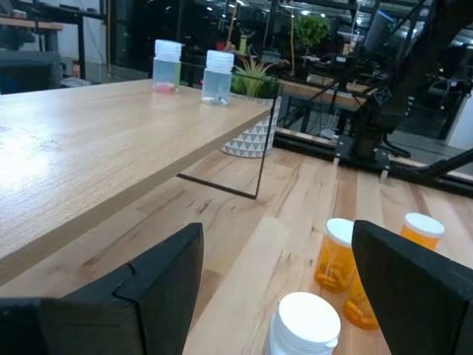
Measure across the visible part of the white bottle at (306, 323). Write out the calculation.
True span: about 4.2 cm
Edges: (270, 323), (340, 323)
Span in pixels = 340 - 270 = 70 px
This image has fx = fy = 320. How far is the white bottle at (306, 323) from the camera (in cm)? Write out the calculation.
Distance = focal length * true span / span in pixels = 320 * 4.2 / 70 = 19.2 cm
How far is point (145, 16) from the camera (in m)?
3.840
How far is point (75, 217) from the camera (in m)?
0.140
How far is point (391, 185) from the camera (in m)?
0.669
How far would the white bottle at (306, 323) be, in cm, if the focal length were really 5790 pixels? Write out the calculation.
Distance = focal length * true span / span in pixels = 5790 * 4.2 / 70 = 347.4 cm
